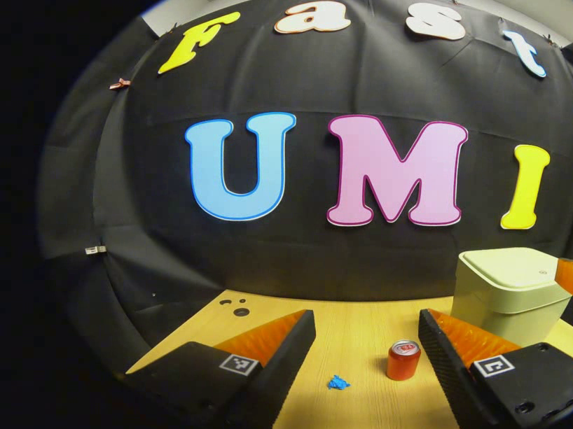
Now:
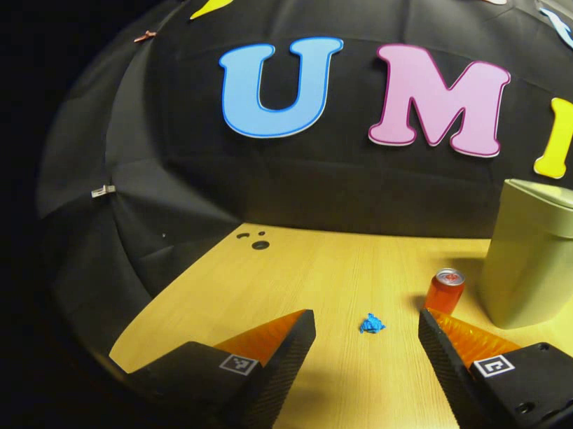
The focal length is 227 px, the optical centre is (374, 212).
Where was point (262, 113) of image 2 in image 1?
[228, 196]
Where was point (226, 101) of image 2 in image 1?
[195, 182]
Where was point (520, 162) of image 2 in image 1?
[486, 220]
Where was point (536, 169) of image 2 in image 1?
[504, 225]
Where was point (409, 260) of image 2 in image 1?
[379, 325]
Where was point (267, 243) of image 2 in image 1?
[248, 311]
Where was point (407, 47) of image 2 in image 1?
[358, 118]
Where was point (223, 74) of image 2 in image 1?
[190, 151]
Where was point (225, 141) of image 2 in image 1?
[199, 218]
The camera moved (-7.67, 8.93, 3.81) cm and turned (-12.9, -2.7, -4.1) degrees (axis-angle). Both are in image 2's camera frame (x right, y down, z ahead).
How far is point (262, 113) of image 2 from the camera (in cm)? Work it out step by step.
Match in image 1: (228, 196)
Lens distortion: too large to triangulate
Depth by eye ≈ 47.6 cm
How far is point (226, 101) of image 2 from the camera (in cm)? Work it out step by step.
Match in image 1: (195, 182)
Lens distortion: too large to triangulate
Depth by eye ≈ 44.1 cm
